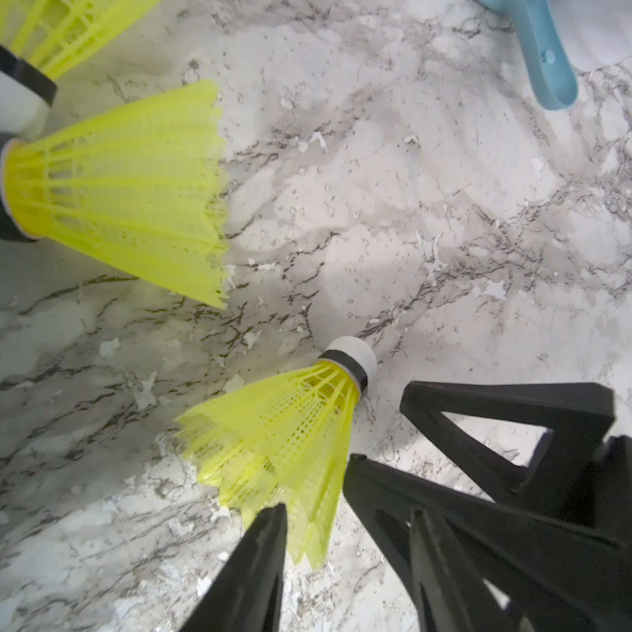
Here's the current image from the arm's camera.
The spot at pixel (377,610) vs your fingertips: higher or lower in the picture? lower
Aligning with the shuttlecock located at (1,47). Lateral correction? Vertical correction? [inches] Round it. left by 4 inches / up by 4 inches
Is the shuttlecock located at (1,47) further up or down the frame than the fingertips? up
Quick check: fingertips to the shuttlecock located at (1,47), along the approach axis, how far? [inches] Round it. 2 inches
